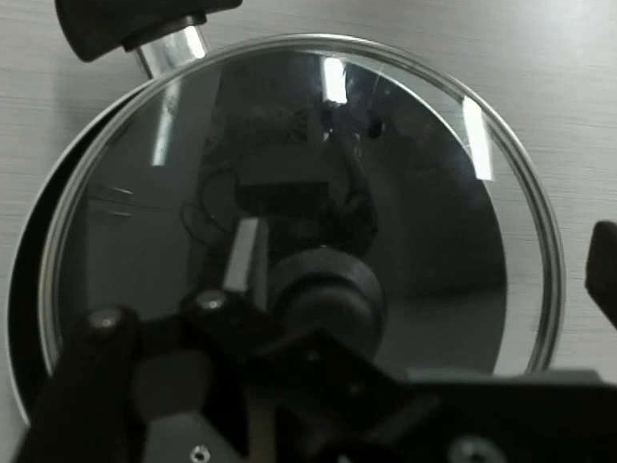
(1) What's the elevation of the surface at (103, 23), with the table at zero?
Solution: 4.1 inches
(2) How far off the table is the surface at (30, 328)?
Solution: 3.7 inches
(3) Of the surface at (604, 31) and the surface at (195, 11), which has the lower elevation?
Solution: the surface at (604, 31)
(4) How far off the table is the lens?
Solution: 15.2 inches
